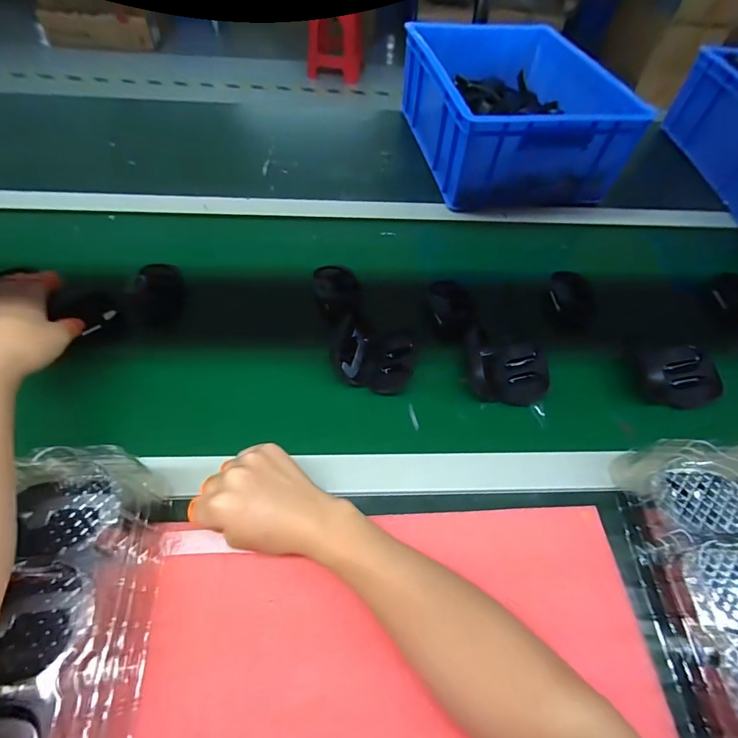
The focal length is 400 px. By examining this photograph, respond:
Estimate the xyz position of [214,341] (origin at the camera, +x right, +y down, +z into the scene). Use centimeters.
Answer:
(-21.6, -3.9, 56.4)

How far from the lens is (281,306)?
571 mm

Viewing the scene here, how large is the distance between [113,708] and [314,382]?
15.22 inches

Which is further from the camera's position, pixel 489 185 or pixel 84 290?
pixel 489 185

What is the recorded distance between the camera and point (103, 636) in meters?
0.271

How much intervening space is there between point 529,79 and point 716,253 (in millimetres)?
512

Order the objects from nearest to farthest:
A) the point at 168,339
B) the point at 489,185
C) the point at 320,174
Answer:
1. the point at 168,339
2. the point at 489,185
3. the point at 320,174

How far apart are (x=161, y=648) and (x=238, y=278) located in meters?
0.419

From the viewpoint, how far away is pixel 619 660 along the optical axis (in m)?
0.329

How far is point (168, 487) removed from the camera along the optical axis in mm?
387

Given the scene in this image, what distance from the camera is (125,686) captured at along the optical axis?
0.289 metres

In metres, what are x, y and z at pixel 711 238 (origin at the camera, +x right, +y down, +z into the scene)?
(0.640, -0.243, 0.754)

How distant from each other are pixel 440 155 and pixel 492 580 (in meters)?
0.647

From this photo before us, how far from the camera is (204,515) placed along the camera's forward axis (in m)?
0.307

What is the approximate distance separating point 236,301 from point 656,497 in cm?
53.6

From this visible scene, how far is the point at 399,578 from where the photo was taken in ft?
1.012

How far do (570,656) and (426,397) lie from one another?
29.4cm

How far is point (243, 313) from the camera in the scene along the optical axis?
56.7 centimetres

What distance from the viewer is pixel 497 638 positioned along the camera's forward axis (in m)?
0.283

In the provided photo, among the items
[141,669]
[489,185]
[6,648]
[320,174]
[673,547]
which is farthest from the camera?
[320,174]

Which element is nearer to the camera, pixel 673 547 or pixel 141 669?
pixel 141 669

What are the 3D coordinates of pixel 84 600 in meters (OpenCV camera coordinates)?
(-0.201, 0.164, 0.284)

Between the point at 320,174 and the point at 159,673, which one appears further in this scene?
the point at 320,174
